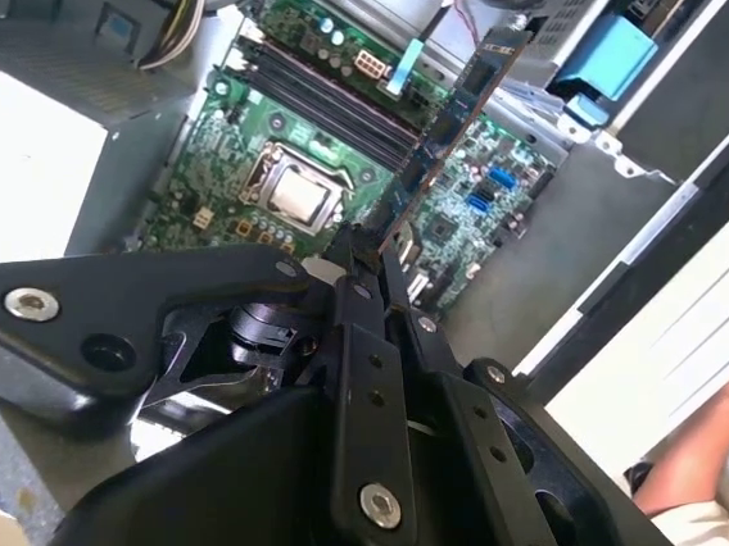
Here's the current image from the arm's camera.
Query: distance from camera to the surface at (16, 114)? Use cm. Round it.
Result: about 22 centimetres
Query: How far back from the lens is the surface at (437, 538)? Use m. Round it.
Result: about 0.07 metres
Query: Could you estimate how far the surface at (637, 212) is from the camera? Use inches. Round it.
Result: about 11 inches
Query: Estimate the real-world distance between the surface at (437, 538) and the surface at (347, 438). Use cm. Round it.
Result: about 2 centimetres
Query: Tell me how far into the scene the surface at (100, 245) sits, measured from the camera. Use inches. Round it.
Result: about 12 inches
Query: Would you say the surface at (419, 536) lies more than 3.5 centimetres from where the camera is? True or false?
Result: true
